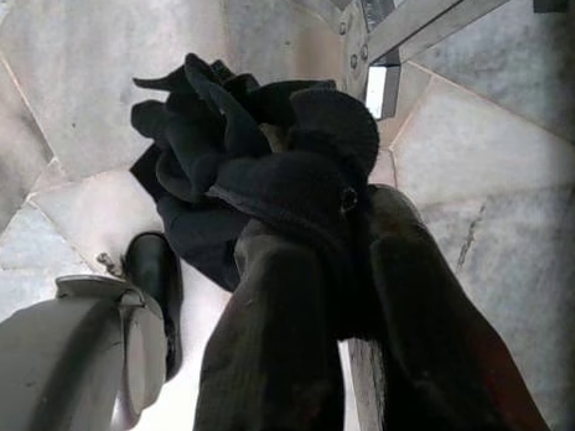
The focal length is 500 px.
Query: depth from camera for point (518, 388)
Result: 65 millimeters.
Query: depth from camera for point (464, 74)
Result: 698 millimeters.
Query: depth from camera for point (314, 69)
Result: 663 millimeters.
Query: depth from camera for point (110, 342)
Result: 186 millimeters.
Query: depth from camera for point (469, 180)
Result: 713 millimeters.
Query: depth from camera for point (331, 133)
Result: 96 millimeters.
